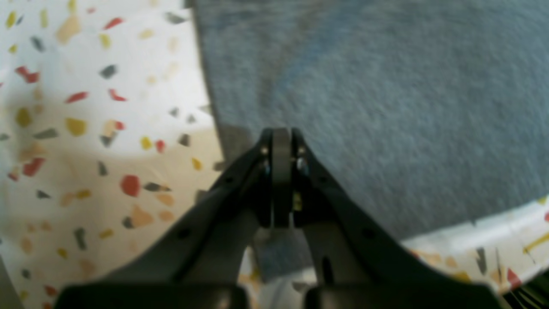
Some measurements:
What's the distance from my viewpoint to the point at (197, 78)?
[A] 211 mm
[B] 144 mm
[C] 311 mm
B
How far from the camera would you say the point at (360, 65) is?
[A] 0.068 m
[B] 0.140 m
B
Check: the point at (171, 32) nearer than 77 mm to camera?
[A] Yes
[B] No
B
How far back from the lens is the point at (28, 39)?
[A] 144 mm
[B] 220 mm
A
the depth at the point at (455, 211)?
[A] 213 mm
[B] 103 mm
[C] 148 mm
C
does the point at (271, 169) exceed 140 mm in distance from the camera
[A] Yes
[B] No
B
